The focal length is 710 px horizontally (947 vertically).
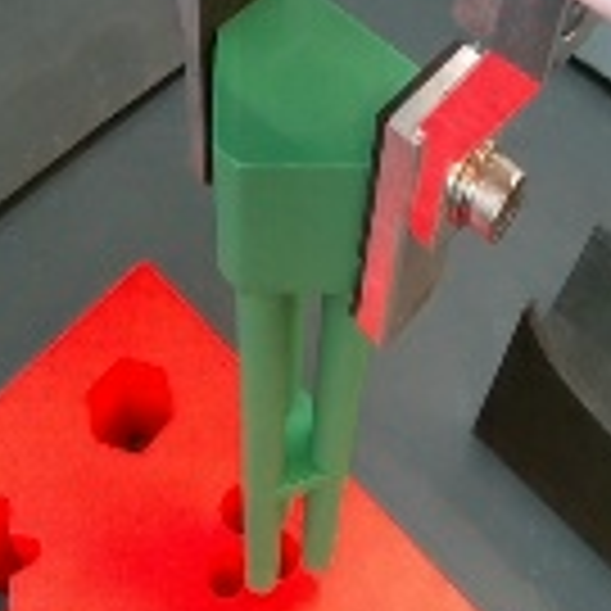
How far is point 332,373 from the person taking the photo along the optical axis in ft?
0.584

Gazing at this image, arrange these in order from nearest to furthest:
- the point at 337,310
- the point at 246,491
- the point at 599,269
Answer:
the point at 337,310 → the point at 246,491 → the point at 599,269

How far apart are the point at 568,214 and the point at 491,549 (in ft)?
0.586

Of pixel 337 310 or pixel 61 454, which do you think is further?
pixel 61 454

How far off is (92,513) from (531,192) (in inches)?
11.85

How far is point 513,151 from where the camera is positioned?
45.4 centimetres

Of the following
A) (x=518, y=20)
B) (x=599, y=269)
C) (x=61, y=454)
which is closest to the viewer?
(x=518, y=20)

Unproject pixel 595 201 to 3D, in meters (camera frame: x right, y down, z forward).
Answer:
(0.174, -0.047, 0.440)

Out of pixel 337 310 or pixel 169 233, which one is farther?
pixel 169 233

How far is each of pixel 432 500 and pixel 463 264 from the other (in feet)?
0.379

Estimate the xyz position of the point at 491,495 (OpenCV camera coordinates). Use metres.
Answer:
(0.088, 0.068, 0.338)

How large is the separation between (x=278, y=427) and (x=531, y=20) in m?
0.107

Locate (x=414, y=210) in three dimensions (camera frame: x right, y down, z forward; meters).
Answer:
(0.018, -0.012, 0.123)

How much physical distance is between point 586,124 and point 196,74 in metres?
0.393

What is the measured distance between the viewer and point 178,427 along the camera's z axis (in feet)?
0.922

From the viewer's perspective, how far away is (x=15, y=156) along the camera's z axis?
0.392 meters

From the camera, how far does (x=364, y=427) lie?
34.9cm

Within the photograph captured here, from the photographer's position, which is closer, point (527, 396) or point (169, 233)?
point (527, 396)

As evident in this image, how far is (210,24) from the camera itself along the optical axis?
0.137 meters

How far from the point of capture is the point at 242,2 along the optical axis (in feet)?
0.464

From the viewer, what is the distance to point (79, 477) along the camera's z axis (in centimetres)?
26.6

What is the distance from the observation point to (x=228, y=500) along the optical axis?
275 mm

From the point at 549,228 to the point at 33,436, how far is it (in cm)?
30.2
